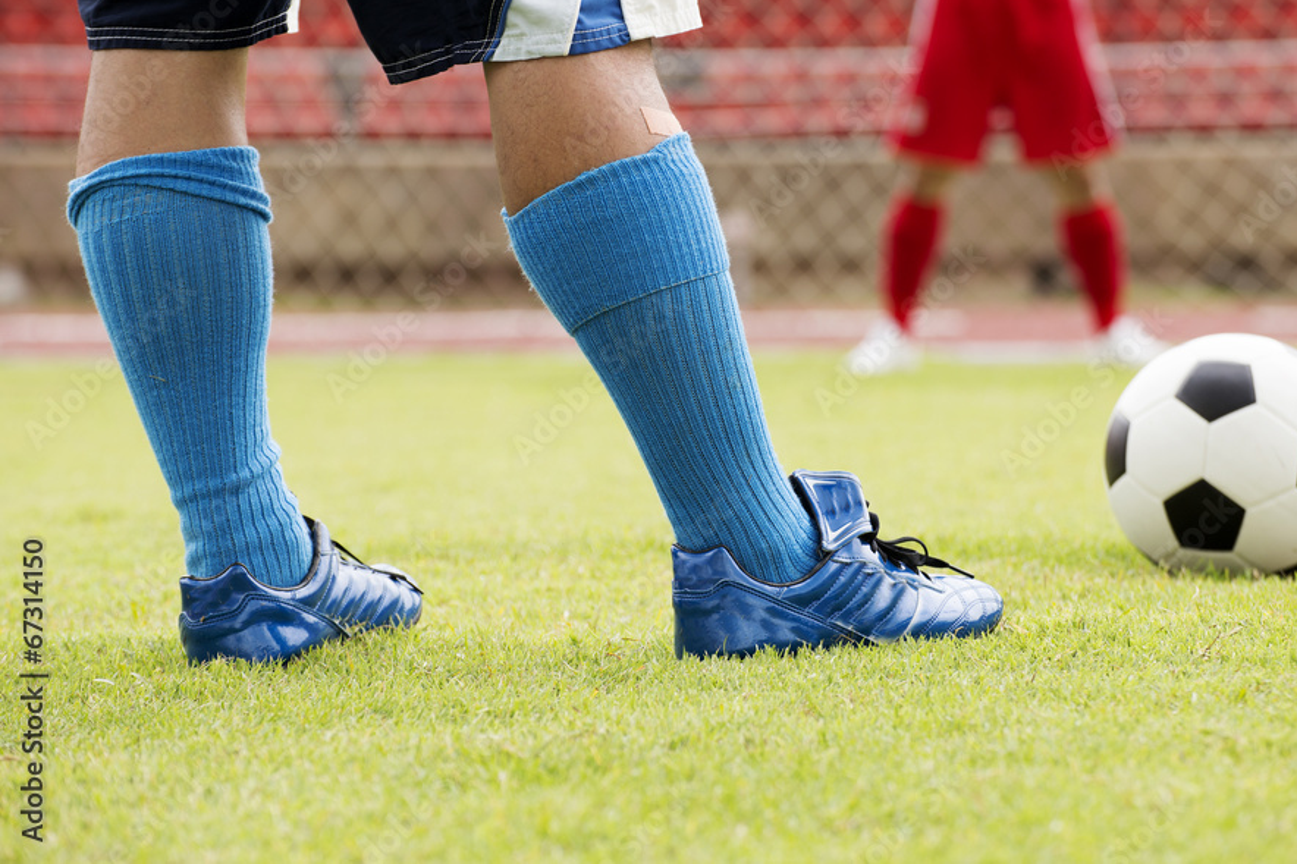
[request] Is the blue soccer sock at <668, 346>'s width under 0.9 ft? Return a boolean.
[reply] true
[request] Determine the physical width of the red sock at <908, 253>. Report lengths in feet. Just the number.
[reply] 0.3
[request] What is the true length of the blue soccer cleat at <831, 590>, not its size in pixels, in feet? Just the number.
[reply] 0.9
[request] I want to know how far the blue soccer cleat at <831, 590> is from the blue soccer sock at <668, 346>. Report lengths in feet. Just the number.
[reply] 0.9
